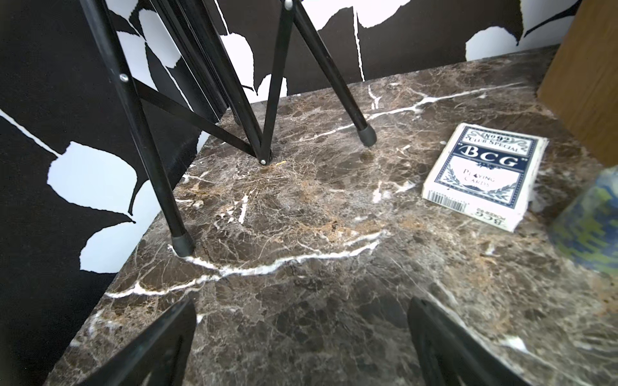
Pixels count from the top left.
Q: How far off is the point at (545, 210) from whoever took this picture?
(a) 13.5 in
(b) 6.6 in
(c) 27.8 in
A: b
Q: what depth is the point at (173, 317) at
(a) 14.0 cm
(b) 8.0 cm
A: b
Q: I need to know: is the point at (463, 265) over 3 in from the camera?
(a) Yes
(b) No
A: a
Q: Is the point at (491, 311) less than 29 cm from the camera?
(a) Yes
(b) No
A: a
